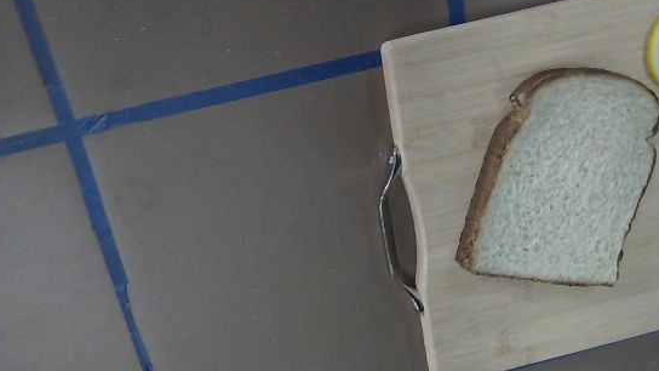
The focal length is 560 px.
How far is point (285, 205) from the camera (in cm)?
35.5
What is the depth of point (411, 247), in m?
0.374
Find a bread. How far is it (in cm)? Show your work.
Pixel: (571, 155)
Endpoints: (534, 279), (596, 70)
Size in pixels = √((596 − 534)² + (279 − 70)²) = 218 px
Actual size ≈ 13.1 cm
Depth = focal length × actual size / size in pixels = 560 × 13.1 / 218 = 33.7 cm
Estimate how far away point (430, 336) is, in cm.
38.2
